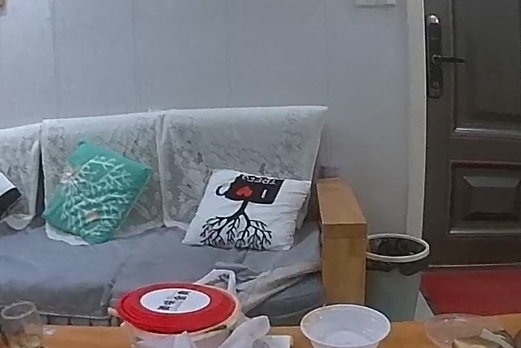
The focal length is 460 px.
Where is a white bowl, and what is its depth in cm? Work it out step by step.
Position in the image: (346, 329)
Edge pixels: (301, 319), (385, 339)
Span in the image = sqrt((385 - 301)^2 + (339 - 319)^2) = 86 px
True span: about 14.3 cm
Distance = focal length * true span / span in the image = 460 * 14.3 / 86 = 76.5 cm
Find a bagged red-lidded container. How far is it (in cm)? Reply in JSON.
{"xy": [180, 335], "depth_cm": 57.3}
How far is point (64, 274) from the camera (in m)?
1.355
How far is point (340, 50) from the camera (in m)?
1.758
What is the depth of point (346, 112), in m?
1.832
